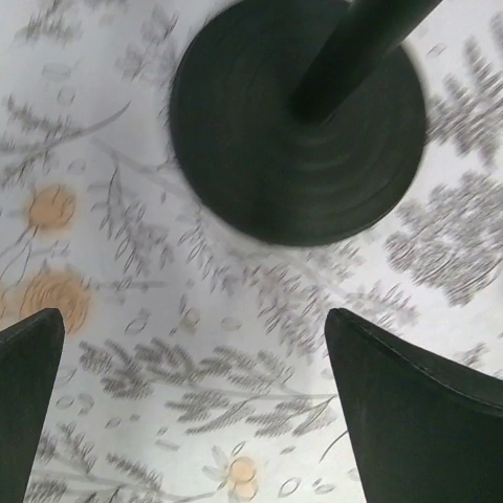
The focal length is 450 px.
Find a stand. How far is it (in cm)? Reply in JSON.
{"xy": [298, 112], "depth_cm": 17.5}
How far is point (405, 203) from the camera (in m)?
0.199
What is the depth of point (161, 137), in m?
0.192
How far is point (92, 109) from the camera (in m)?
0.190
